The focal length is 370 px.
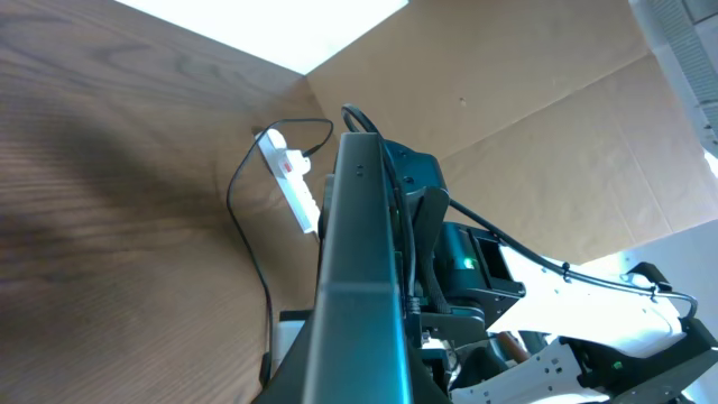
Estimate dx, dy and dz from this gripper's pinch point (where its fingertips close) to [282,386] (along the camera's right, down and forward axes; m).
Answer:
(-0.013, -0.001, -0.030)

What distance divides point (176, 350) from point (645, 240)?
1.02 meters

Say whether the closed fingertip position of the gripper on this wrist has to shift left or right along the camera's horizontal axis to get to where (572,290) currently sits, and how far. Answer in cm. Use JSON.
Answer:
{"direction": "right", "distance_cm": 17.3}

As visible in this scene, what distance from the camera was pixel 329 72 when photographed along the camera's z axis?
1078 mm

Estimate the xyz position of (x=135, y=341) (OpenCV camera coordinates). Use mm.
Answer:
(-206, 126, 328)

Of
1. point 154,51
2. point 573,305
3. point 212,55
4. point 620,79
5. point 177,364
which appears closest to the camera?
point 573,305

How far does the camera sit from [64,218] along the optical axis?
321 millimetres

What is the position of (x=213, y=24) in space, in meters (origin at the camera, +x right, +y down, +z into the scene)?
(-0.273, -0.330, 0.667)

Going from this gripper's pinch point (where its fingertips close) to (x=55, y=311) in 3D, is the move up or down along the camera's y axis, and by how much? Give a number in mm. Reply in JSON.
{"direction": "down", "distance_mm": 52}

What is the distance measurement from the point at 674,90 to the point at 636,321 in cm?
78.5

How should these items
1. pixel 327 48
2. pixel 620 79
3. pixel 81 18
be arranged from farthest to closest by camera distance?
pixel 327 48 → pixel 620 79 → pixel 81 18

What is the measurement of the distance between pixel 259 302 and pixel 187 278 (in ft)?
0.38

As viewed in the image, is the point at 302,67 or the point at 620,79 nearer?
the point at 620,79

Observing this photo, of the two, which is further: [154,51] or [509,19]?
[509,19]

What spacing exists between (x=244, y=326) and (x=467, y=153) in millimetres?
739

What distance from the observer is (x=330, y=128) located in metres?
1.10

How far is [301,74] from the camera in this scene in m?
1.08

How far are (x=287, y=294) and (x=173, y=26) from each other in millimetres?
479

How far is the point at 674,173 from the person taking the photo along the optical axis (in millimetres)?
842

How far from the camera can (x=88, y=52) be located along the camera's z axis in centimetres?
42.4

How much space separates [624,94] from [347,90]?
2.291 feet

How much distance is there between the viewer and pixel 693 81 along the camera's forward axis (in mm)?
2971

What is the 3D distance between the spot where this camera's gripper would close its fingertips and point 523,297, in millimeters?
218

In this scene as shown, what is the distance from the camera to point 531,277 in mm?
290

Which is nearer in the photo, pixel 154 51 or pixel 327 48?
pixel 154 51

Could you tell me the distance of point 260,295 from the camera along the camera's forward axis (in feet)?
1.66

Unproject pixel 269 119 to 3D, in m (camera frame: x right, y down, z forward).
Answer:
(-0.196, -0.177, 0.773)
